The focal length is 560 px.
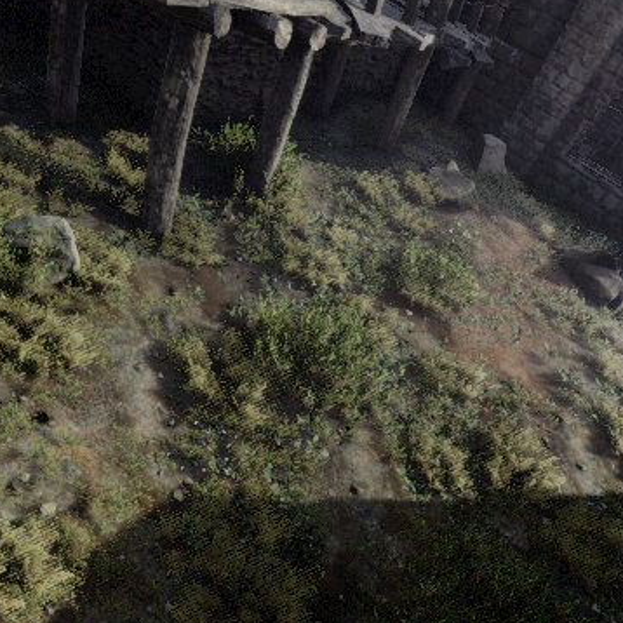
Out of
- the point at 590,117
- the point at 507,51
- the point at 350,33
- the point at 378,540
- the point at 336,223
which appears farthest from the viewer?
the point at 590,117

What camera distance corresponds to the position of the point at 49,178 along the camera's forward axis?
7186 mm

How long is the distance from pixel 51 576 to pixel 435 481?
4.01m

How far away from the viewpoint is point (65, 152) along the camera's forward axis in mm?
7800

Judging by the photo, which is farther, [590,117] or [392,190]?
[590,117]

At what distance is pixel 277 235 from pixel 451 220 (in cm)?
407

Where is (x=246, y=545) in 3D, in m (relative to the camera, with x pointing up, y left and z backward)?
(-2.07, 0.58, -4.70)

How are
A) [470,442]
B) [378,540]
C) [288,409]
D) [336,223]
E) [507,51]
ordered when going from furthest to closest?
[507,51], [336,223], [470,442], [288,409], [378,540]

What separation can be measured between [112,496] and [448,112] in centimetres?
1482

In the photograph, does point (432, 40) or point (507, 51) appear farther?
point (507, 51)

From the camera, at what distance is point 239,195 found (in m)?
9.52

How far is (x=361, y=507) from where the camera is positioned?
18.1ft

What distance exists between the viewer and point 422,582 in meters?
5.11

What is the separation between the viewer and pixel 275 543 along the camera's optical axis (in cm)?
470

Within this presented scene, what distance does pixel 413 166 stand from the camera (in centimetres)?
1259

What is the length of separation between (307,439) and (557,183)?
47.3 feet

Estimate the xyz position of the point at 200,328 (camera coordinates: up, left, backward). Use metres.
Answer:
(-0.23, 1.36, -6.75)

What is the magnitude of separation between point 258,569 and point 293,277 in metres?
4.54

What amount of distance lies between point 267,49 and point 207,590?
10124 millimetres

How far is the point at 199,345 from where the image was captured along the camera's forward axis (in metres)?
6.18

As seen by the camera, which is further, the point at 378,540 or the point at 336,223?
the point at 336,223

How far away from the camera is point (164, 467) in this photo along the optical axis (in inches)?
199

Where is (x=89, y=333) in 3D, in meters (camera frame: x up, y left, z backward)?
(-0.24, 2.31, -5.69)
